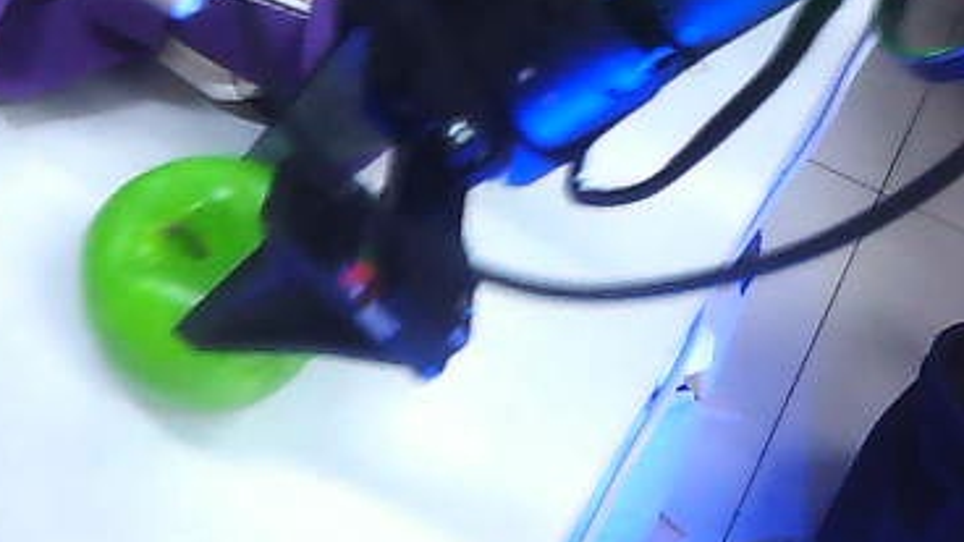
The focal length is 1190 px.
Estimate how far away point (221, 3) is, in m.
0.45
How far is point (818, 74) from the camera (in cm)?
52.2
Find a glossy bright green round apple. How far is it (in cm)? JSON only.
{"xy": [182, 223], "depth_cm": 36.5}
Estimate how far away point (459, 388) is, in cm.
40.7
